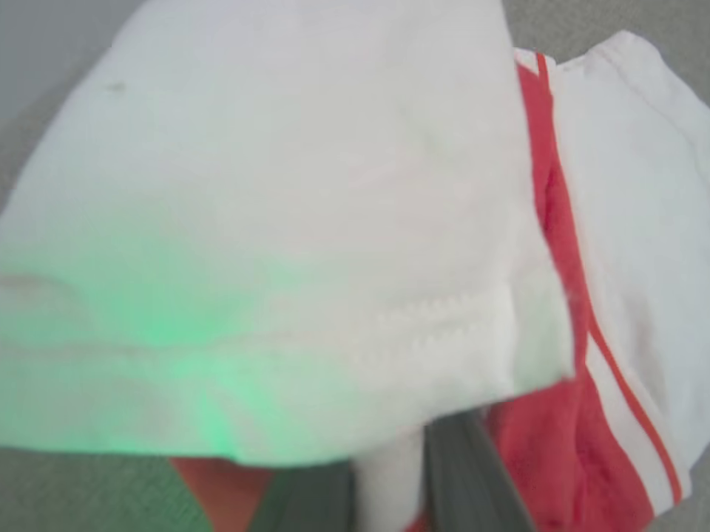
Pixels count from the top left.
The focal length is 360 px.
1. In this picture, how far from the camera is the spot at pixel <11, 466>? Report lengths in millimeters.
Approx. 112 millimeters.
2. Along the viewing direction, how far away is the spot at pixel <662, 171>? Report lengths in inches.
Approx. 5.6 inches.
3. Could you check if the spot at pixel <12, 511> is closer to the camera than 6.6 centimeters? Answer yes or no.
No.
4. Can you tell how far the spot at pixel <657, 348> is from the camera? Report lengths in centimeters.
Approx. 11.7 centimeters.
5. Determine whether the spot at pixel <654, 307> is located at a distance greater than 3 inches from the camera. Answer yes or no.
Yes.
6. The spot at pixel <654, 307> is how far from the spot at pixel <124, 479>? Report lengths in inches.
Approx. 7.2 inches.
